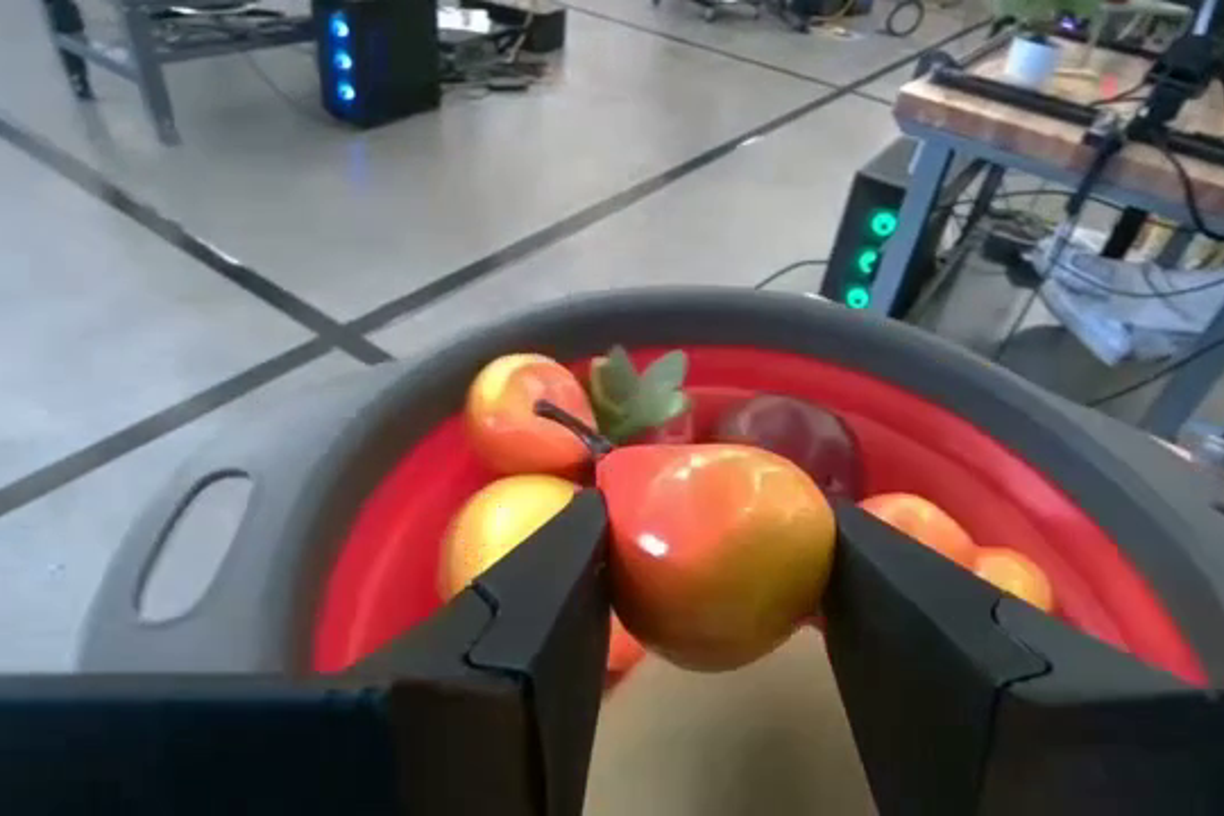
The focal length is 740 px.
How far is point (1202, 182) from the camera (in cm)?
115.3
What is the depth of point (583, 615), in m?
0.079
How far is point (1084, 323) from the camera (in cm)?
186.8
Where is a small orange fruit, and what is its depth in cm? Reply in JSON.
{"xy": [905, 502], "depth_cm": 17.1}
